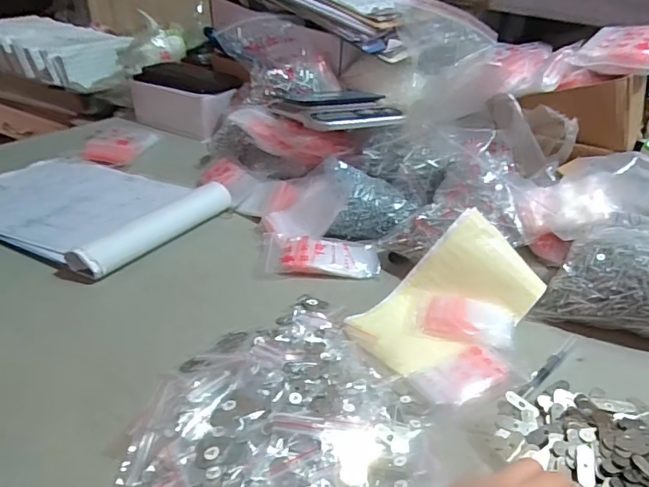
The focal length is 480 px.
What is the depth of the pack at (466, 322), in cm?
50.9
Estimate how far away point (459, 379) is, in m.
0.440
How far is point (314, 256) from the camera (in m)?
0.580
